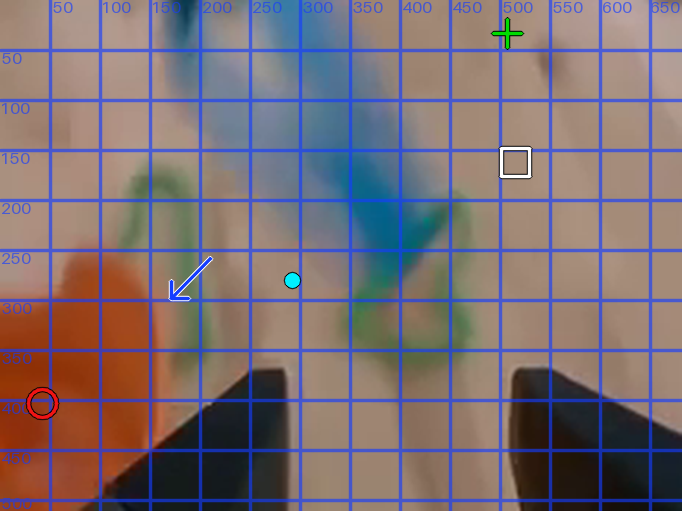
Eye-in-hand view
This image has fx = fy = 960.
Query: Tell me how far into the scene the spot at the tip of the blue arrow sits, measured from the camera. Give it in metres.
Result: 0.295
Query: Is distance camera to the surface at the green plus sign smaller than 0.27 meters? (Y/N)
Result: N
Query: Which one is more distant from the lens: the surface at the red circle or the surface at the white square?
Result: surface at the white square
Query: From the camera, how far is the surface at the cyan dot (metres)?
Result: 0.305
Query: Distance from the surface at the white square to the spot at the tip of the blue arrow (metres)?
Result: 0.139
